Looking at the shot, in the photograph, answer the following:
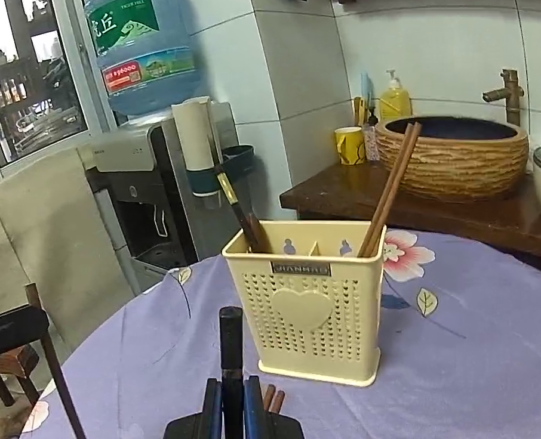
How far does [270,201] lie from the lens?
41.89 inches

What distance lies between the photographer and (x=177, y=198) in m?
0.895

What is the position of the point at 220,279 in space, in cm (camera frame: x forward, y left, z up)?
(57.6, 7.9, -9.5)

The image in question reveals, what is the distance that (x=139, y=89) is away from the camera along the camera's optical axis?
2.807 ft

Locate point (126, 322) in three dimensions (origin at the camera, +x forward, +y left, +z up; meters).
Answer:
(0.514, 0.221, -0.153)

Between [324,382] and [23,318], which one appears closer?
[23,318]

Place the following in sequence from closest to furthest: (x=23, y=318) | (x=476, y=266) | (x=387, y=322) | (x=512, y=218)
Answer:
1. (x=23, y=318)
2. (x=387, y=322)
3. (x=476, y=266)
4. (x=512, y=218)

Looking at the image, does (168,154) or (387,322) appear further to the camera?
(168,154)

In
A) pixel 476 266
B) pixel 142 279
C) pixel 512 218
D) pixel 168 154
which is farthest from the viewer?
pixel 142 279

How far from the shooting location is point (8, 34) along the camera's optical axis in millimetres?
845

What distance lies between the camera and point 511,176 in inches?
25.83

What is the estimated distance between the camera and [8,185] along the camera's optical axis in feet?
2.714

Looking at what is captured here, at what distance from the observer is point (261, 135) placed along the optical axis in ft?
3.216

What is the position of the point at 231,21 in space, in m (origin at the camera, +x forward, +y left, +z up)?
(0.860, 0.085, 0.528)

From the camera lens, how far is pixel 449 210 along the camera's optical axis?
2.288 ft

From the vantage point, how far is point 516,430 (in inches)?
9.40

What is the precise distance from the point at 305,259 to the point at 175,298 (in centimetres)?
32.2

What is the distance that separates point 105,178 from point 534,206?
3.696 feet

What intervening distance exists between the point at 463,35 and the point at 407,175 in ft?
1.771

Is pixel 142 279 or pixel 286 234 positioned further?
pixel 142 279

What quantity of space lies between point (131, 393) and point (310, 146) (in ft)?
2.705

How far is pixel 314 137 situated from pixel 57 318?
3.100 ft

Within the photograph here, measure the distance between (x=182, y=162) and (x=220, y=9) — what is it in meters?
0.437
